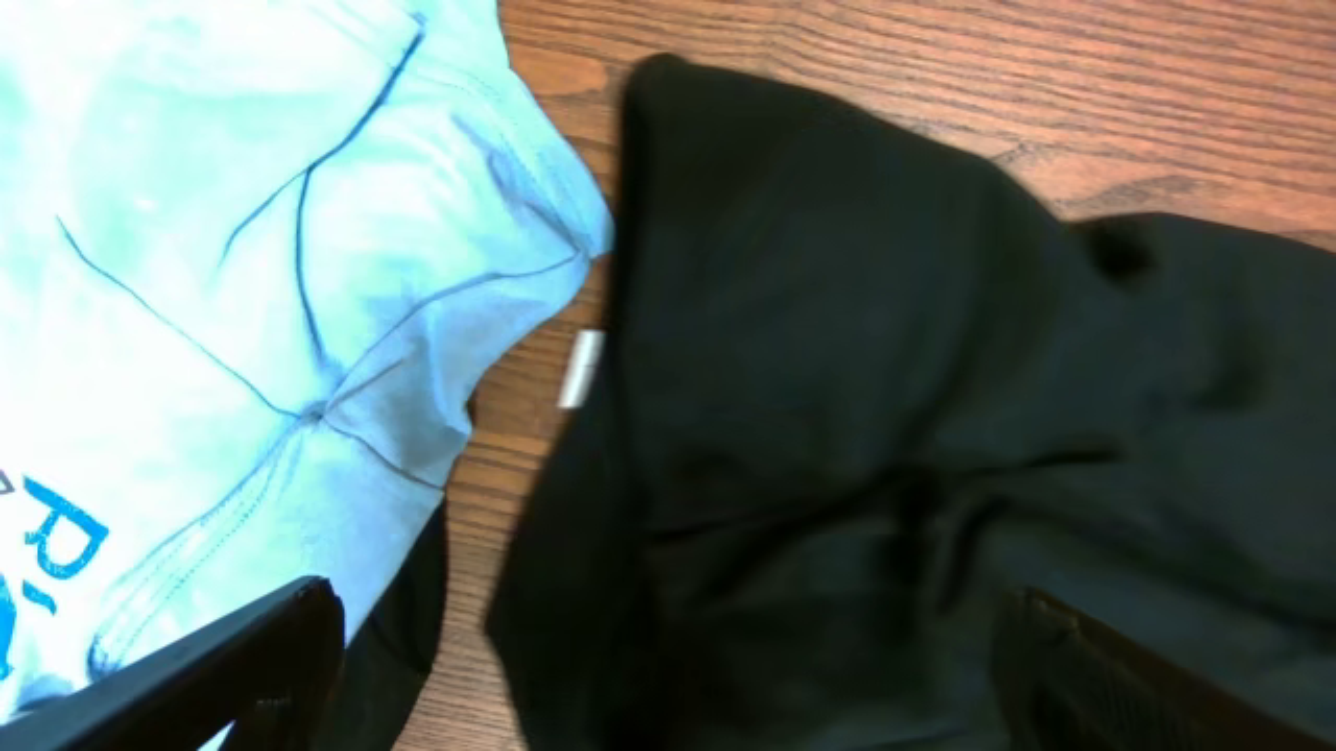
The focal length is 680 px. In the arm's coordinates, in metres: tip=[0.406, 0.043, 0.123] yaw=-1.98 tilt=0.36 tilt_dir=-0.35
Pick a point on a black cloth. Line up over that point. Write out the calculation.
Black cloth: pixel (948, 399)
Spot straight below the gripper: (677, 444)
Gap right in the image ≈ 0.087 m
Gap up in the image ≈ 0.016 m
Image right, in the arm's axes = (cos(yaw), sin(yaw)) = (cos(-1.98), sin(-1.98)) = (-0.398, -0.917)
Image up, in the arm's axes = (-sin(yaw), cos(yaw)) = (0.917, -0.398)
Move = gap right · image right + gap up · image up = 0.087 · (-0.398, -0.917) + 0.016 · (0.917, -0.398) = (-0.020, -0.086) m
New position = tip + move = (0.406, 0.043) + (-0.020, -0.086) = (0.386, -0.043) m
Length of the move = √((-0.020)² + (-0.086)²) = 0.088 m
Lined up before moving (within 0.02 m)? 0.088 ≥ 0.02, so no
